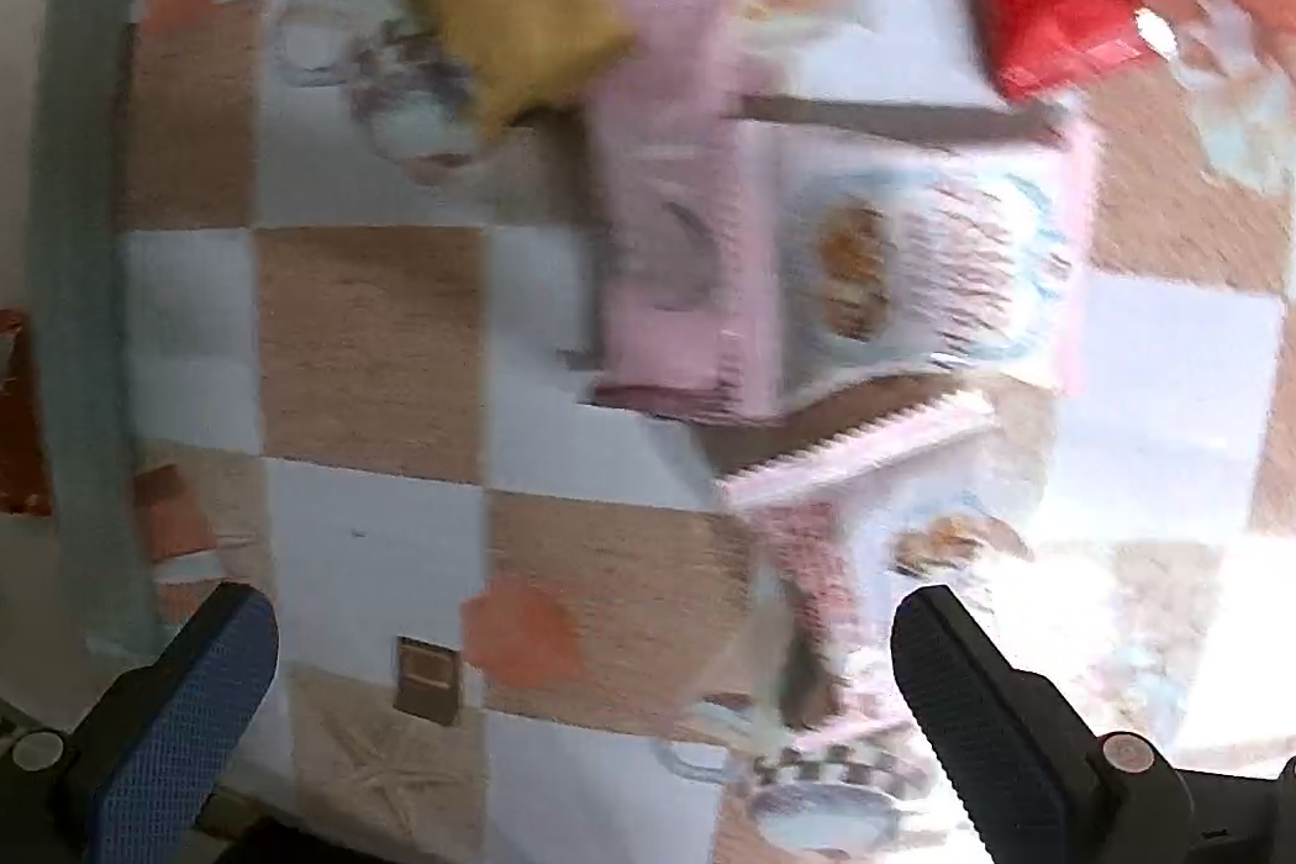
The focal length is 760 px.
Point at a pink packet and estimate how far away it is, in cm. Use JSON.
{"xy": [688, 295], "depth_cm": 15.0}
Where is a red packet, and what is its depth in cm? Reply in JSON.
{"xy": [1065, 22], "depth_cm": 11.5}
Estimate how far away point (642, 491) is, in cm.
17.1
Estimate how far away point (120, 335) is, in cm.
19.6
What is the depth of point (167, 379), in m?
0.197
